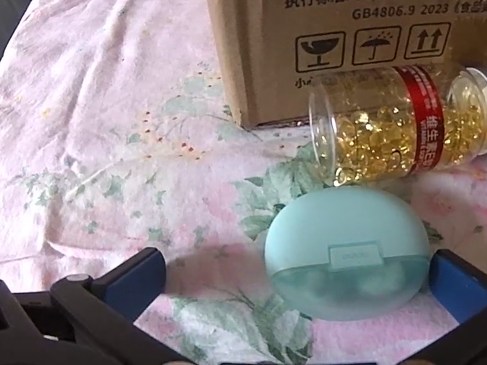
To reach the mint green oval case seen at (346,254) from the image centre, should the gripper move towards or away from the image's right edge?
Towards.
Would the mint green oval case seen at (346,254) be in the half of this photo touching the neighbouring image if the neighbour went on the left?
No.
